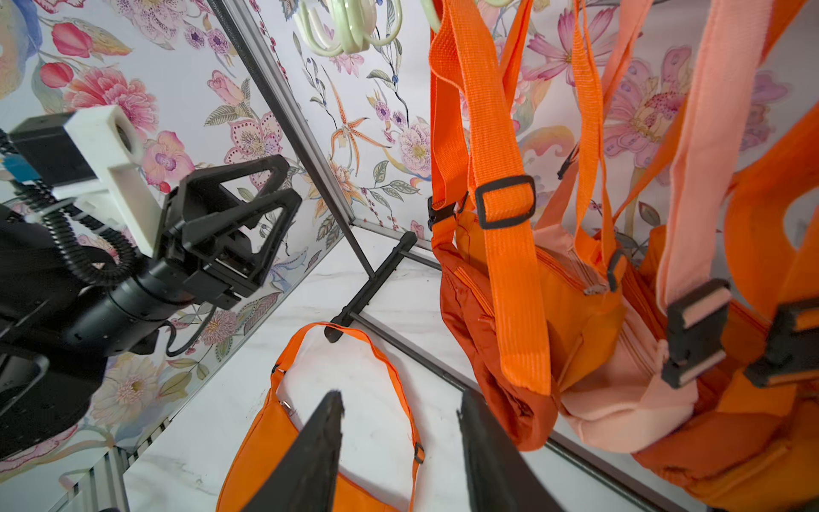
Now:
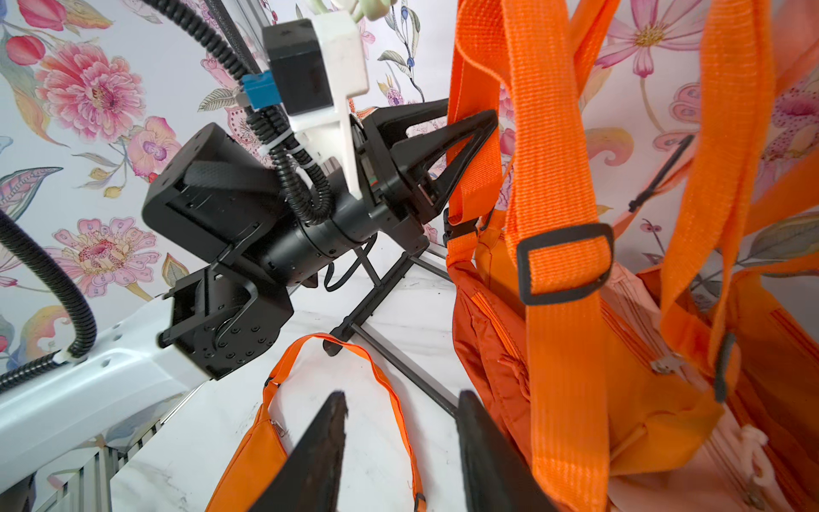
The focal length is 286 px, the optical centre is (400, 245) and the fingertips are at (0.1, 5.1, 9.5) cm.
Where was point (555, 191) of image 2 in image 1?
[496, 155]
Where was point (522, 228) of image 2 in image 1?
[478, 179]
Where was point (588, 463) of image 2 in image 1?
[536, 348]
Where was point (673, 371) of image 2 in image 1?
[597, 292]
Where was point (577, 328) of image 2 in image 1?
[518, 247]
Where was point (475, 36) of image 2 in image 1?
[440, 61]
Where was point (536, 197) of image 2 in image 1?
[484, 159]
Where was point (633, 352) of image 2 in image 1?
[573, 287]
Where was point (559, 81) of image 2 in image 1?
[491, 88]
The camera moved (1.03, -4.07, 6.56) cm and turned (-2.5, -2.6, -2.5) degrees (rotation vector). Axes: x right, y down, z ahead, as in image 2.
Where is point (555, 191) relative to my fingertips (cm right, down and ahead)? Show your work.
Match in image 1: (496, 155)
Lens distortion: small, but non-square pixels can throw off triangulation
Depth ≈ 11.7 cm
Right of the camera = (x − centre x) × depth ÷ focal length = (555 − 400) × 11.7 ÷ 286 = 6.3 cm
Down from the camera = (y − centre y) × depth ÷ focal length = (191 − 245) × 11.7 ÷ 286 = -2.2 cm
From the fingertips = (right, down, depth) − fingertips = (6.3, -2.2, 11.7) − (0.1, 5.1, 9.5) = (6.2, -7.3, 2.2) cm
Would the fingertips close on that exact spot? no
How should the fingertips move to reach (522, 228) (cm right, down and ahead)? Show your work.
Match in image 1: (478, 179)
Lens distortion: small, but non-square pixels can throw off triangulation
Depth ≈ 12.0 cm
Right of the camera = (x − centre x) × depth ÷ focal length = (522 − 400) × 12.0 ÷ 286 = 5.1 cm
Down from the camera = (y − centre y) × depth ÷ focal length = (228 − 245) × 12.0 ÷ 286 = -0.7 cm
From the fingertips = (right, down, depth) − fingertips = (5.1, -0.7, 12.0) − (0.1, 5.1, 9.5) = (5.0, -5.8, 2.5) cm
Would the fingertips close on that exact spot? no
